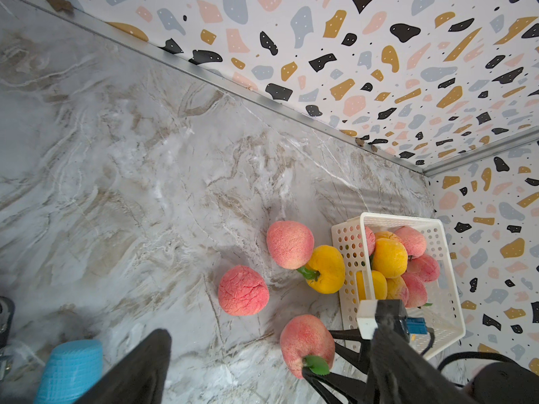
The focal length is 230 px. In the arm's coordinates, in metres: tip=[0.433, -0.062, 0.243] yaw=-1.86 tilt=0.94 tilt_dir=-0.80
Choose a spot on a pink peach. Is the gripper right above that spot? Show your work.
Pink peach: pixel (243, 292)
Where the gripper would land: (168, 306)
Offset right in the picture ≈ 0.073 m
Offset up in the picture ≈ 0.014 m
Picture right, in the arm's axes = (cos(yaw), sin(yaw)) = (cos(-1.86), sin(-1.86)) = (-0.285, -0.958)
Picture up, in the arm's axes = (-sin(yaw), cos(yaw)) = (0.958, -0.285)
Move = offset right * picture right + offset up * picture up = 0.073 * (-0.285, -0.958) + 0.014 * (0.958, -0.285) = (-0.007, -0.074) m
New position = tip + move = (0.433, -0.062) + (-0.007, -0.074) = (0.426, -0.136) m
Distance to move = sqrt((-0.007)^2 + (-0.074)^2) = 0.074 m
Lined up (within 0.02 m)? 0.074 >= 0.02, so no
